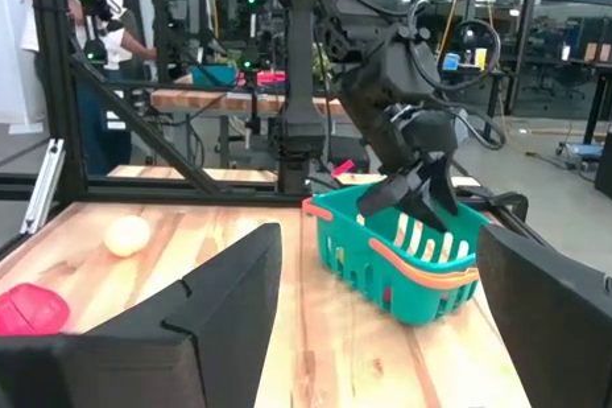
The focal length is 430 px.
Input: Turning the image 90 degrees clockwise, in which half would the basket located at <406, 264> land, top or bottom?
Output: Bottom
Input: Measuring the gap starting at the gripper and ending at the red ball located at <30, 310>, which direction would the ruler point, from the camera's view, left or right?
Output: Left
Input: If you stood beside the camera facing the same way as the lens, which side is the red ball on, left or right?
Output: Left
